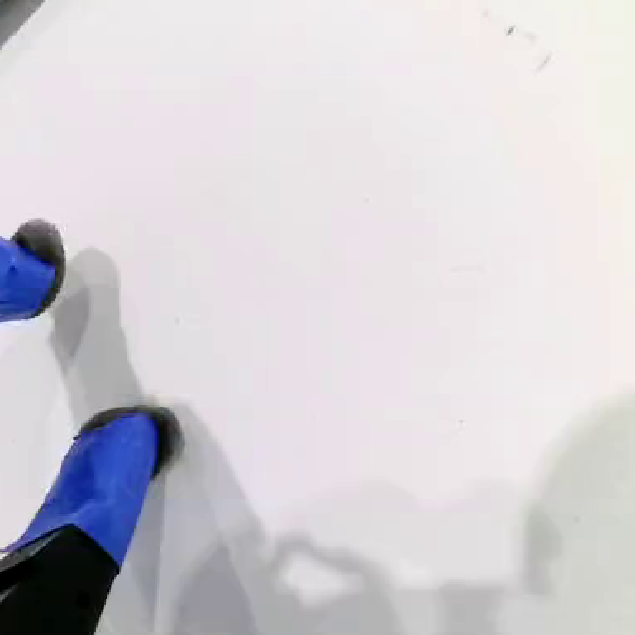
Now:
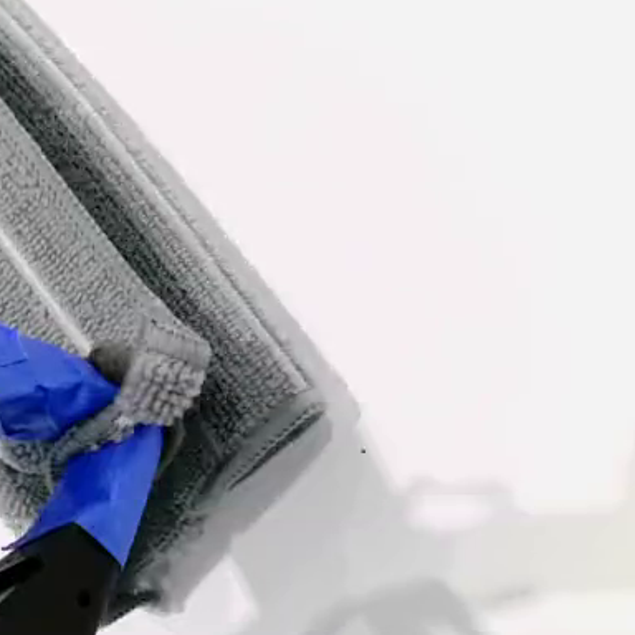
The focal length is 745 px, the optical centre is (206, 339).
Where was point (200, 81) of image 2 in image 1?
out of view
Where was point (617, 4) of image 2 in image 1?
out of view
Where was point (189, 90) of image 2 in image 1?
out of view
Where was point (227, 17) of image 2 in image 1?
out of view
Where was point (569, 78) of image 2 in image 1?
out of view
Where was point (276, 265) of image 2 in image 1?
out of view
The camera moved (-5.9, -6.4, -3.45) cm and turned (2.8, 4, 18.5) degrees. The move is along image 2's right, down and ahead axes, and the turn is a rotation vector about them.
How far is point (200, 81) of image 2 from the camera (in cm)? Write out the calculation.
In image 1: out of view, so can't triangulate
Depth ≈ 17.0 cm
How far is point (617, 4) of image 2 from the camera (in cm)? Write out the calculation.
In image 1: out of view, so can't triangulate
Depth ≈ 12.6 cm
